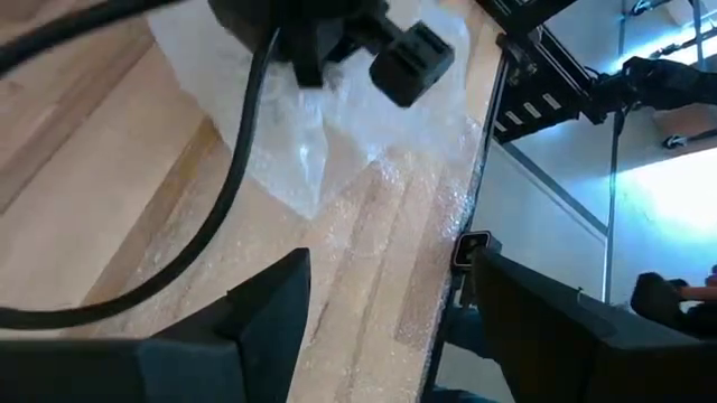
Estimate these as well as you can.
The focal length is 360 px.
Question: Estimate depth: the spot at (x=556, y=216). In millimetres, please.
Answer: Around 2039 mm

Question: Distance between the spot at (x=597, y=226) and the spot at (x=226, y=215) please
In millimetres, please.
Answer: Around 2508 mm

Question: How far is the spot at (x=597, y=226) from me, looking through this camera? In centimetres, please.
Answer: Around 225.0 cm

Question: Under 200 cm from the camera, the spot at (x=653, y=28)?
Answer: No

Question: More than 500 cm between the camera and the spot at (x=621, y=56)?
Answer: No

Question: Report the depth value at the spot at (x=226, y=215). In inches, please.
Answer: Around 12.6 in

